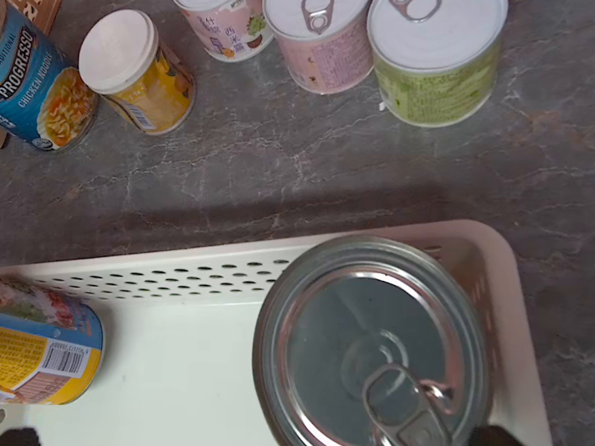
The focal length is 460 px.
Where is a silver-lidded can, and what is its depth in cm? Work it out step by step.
Position in the image: (373, 383)
Edge pixels: (260, 404), (482, 330)
Span in pixels = √((482 - 260)² + (404 - 330)²) = 234 px
Real span ≈ 8.5 cm
Distance = focal length × real span / span in pixels = 460 × 8.5 / 234 = 16.7 cm
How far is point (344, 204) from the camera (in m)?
0.311
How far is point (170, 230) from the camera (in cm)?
35.7
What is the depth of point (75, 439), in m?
0.321
